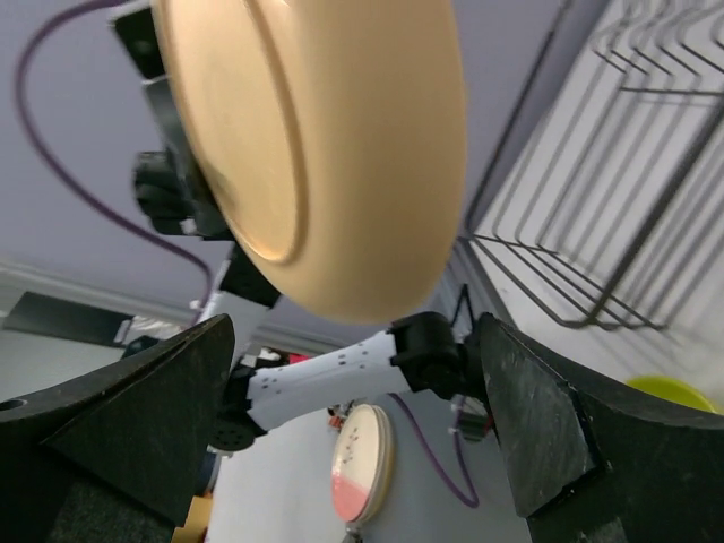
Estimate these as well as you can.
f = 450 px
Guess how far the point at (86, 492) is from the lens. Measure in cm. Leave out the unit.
7.3
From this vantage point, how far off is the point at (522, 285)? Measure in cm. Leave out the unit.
57.9
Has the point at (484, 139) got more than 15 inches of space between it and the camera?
yes
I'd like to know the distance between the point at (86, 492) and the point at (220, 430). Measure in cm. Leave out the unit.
51.3
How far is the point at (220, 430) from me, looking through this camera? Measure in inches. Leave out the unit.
21.3
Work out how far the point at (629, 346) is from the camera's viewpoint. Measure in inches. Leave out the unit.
16.1
